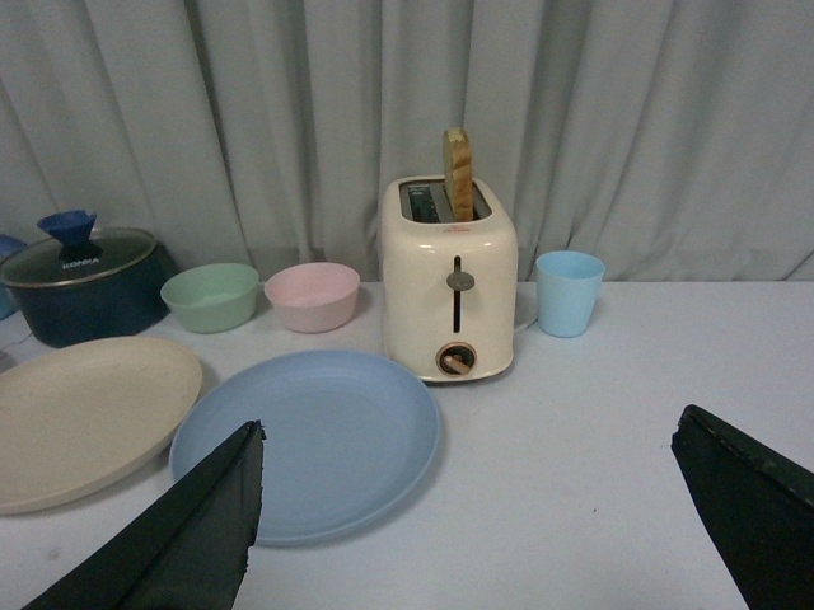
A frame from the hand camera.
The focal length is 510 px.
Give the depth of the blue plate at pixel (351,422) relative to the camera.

Depth: 472 millimetres.

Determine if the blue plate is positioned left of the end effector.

Yes

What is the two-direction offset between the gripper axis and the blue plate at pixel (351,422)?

Shift 61 millimetres to the left and 257 millimetres down.

